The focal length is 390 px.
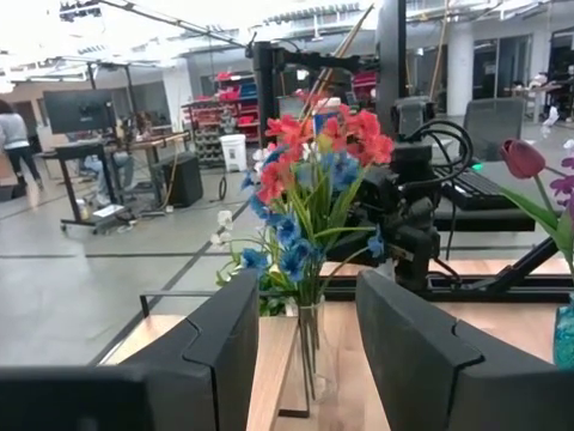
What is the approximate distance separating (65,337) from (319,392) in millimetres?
2178

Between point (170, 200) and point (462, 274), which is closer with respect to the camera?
point (462, 274)

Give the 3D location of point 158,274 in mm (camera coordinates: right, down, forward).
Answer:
(-978, 449, 2903)

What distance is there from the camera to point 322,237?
1.460 feet

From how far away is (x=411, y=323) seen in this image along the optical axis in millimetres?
73

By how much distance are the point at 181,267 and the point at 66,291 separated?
2.763 feet

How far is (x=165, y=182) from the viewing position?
452.2cm

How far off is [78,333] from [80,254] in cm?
145.2

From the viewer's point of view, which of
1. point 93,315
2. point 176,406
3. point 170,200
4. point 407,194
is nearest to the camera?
point 176,406

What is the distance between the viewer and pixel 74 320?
237.7 cm

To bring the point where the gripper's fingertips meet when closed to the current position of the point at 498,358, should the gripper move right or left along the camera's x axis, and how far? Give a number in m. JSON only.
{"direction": "right", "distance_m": 0.026}

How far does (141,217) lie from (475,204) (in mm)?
4003

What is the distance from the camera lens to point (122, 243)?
3.67 meters

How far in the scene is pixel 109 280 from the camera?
2.89 metres

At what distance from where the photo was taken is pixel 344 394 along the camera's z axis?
0.56 meters

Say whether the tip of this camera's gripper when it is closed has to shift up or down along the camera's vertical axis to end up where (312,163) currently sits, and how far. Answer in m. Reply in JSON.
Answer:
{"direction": "up", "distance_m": 0.075}

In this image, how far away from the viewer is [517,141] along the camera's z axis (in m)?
0.43

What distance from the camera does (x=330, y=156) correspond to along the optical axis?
0.41 meters

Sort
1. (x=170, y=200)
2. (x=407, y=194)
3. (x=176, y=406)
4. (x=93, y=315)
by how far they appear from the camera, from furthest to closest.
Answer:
(x=170, y=200)
(x=93, y=315)
(x=407, y=194)
(x=176, y=406)

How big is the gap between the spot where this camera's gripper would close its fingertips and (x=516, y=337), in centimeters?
65.4

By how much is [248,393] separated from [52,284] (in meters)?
3.40

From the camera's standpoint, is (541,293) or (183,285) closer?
(541,293)

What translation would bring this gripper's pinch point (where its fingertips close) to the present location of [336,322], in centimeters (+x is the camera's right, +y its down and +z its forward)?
(8.7, 18.3, 62.6)

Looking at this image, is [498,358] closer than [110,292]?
Yes

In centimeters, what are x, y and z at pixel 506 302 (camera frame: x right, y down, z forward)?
(40.0, 15.8, 71.5)

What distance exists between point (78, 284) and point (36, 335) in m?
0.66

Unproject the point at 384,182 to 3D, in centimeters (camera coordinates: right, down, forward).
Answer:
(12.7, -4.3, 51.1)
